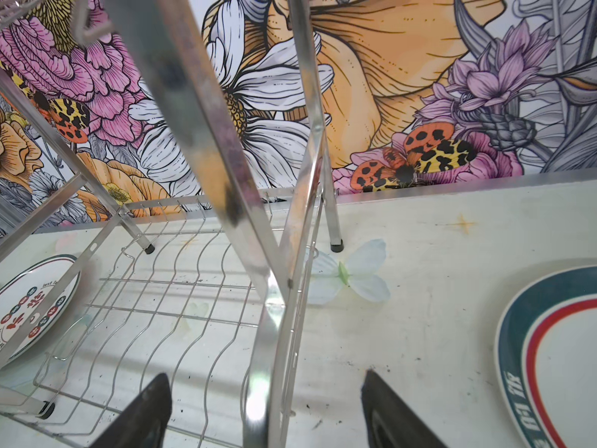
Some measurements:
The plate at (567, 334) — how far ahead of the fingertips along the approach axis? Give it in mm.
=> 85 mm.
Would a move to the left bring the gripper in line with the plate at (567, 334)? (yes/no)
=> No.
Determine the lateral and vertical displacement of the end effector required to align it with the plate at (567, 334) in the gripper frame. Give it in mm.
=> Right: 233 mm; down: 62 mm.
